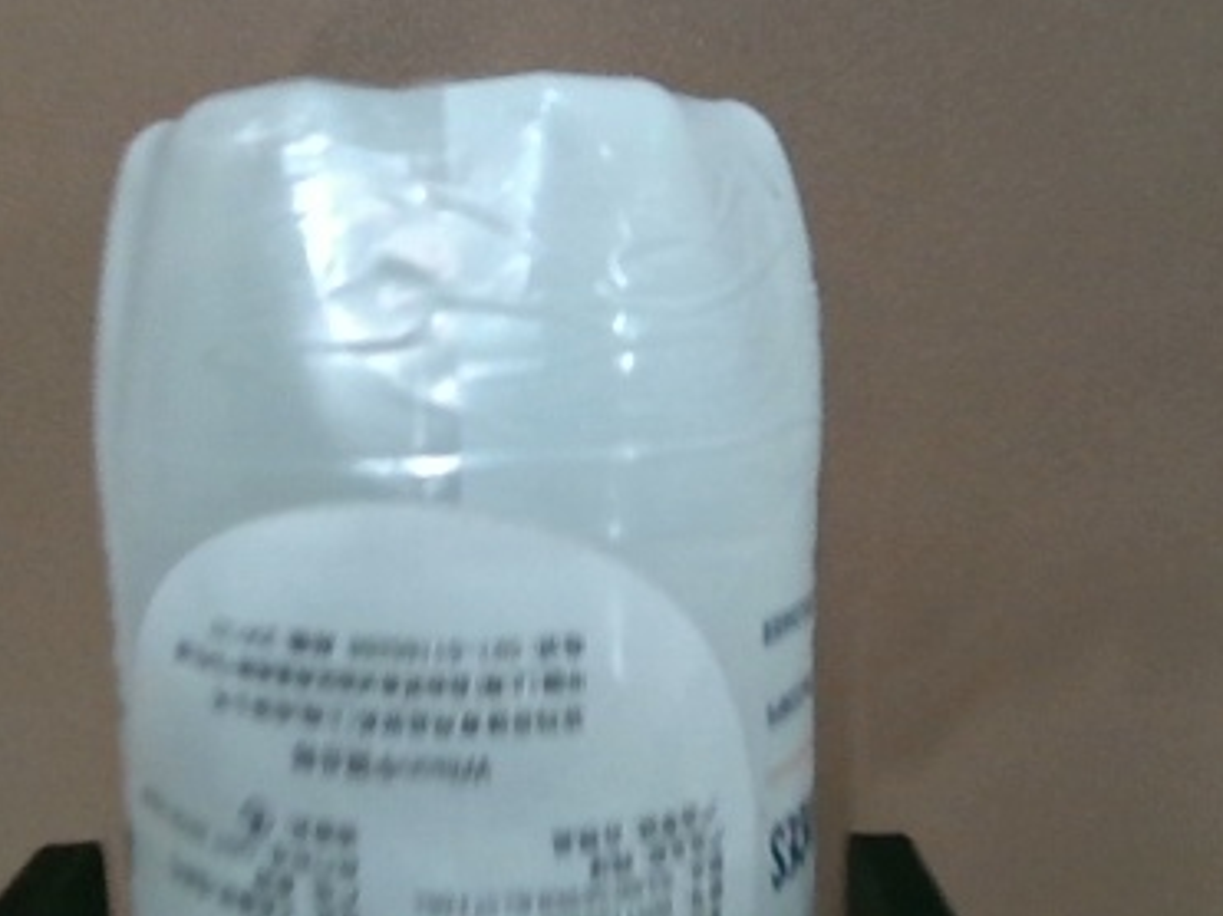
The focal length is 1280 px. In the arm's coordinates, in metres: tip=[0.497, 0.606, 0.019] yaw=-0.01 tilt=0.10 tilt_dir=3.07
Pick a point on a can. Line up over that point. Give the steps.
Can: at (473, 588)
Spot straight below the gripper: (477, 861)
Error right in the image ≈ 0.008 m
Error up in the image ≈ 0.048 m
Image right, in the arm's axes = (cos(yaw), sin(yaw)) = (cos(-0.01), sin(-0.01)) = (1.000, -0.010)
Image up, in the arm's axes = (-sin(yaw), cos(yaw)) = (0.010, 1.000)
Move = error right × image right + error up × image up = 0.008 × (1.000, -0.010) + 0.048 × (0.010, 1.000) = (0.008, 0.048) m
New position = tip + move = (0.497, 0.606) + (0.008, 0.048) = (0.505, 0.654) m
Distance to move = √(0.008² + 0.048²) = 0.049 m
Already lined up (within 0.02 m)? 0.049 ≥ 0.02, so no
